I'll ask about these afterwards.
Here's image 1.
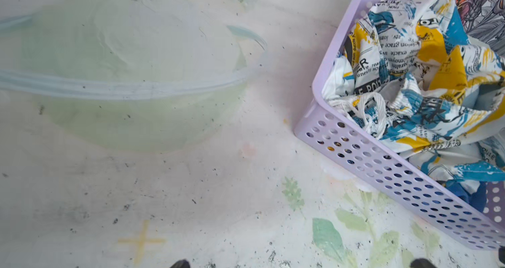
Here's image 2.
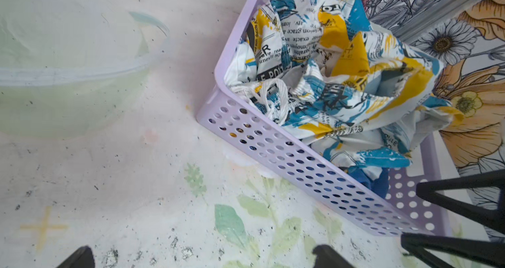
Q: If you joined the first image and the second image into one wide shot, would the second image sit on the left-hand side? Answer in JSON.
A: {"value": "no"}
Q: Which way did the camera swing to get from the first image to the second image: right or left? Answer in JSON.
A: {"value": "right"}
